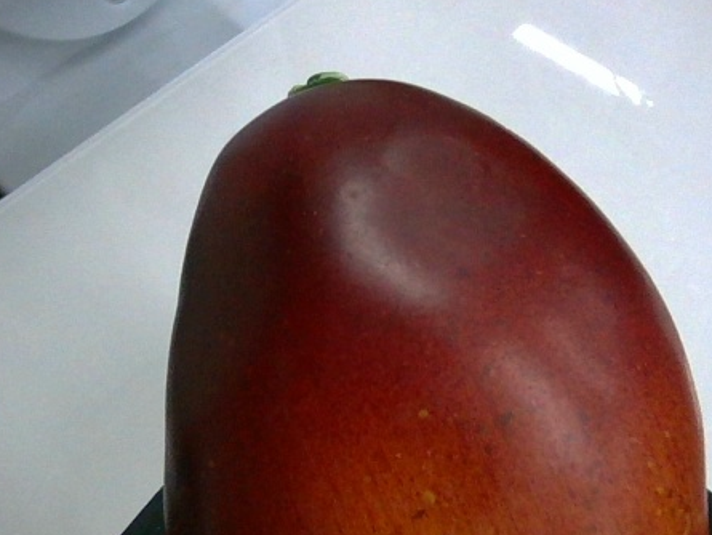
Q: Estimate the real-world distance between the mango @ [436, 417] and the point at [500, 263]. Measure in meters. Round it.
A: 0.02
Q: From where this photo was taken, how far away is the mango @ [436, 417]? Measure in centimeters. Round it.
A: 6
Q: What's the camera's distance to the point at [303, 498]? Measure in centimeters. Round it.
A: 6
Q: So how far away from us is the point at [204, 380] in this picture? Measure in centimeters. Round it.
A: 7
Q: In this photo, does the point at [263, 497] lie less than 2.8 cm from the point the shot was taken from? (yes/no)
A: no
